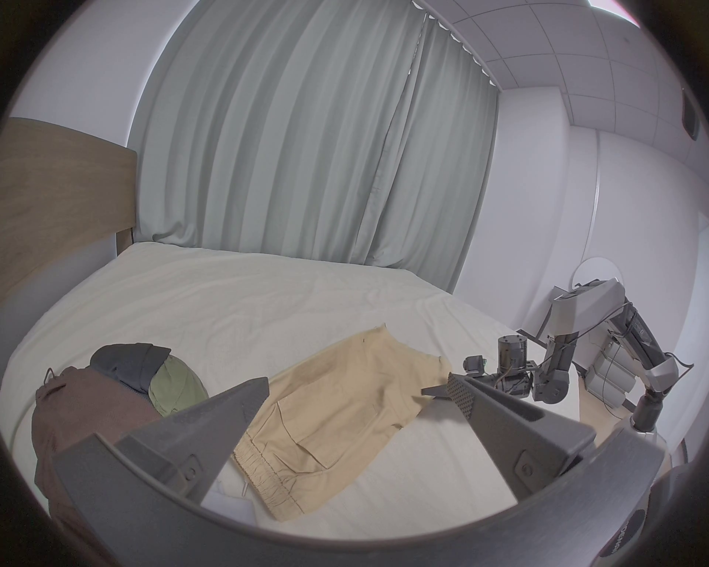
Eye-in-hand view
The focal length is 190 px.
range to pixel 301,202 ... 106.4 cm
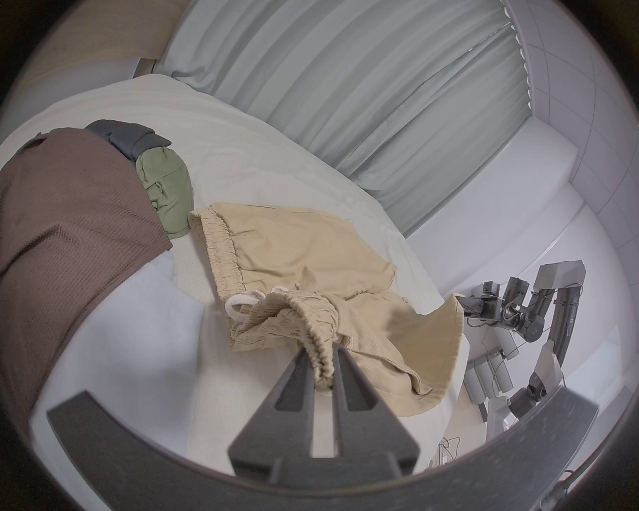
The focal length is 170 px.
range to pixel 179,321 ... 11.1 cm
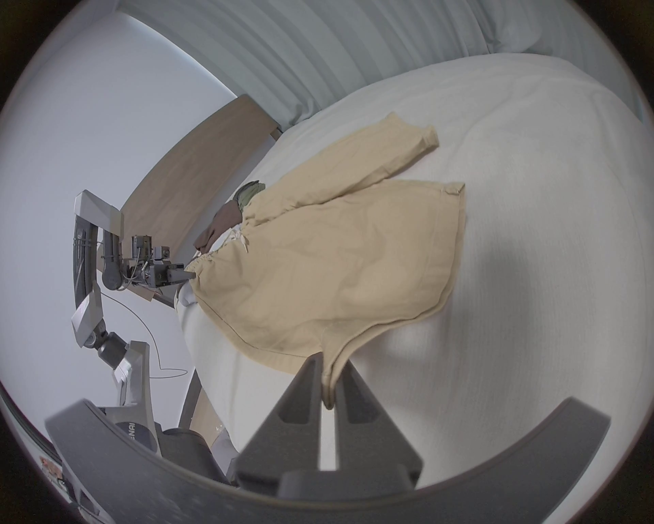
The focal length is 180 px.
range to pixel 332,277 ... 17.5 cm
